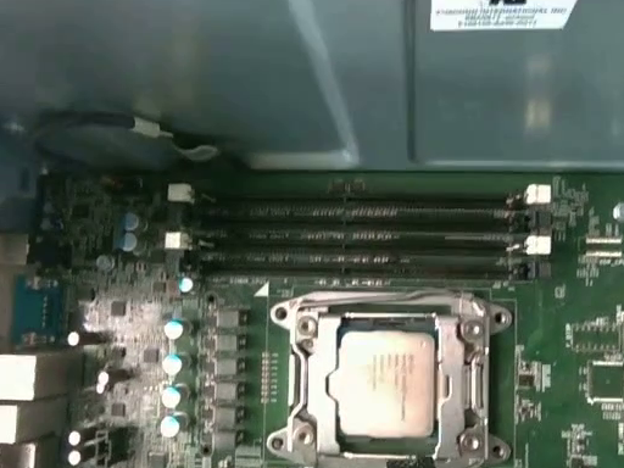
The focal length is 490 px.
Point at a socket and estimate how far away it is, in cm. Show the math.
Position in the image: (466, 361)
Edge pixels: (291, 382), (488, 388)
Size in pixels = √((488 − 291)² + (388 − 382)²) = 197 px
Physical size ≈ 8.3 cm
Distance = focal length × physical size / size in pixels = 490 × 8.3 / 197 = 20.6 cm
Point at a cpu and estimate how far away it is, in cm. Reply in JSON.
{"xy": [384, 382], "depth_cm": 19.9}
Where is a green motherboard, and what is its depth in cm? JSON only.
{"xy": [606, 361], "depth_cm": 20.3}
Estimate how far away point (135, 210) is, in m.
0.217
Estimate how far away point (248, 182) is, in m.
0.215
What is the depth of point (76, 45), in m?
0.125
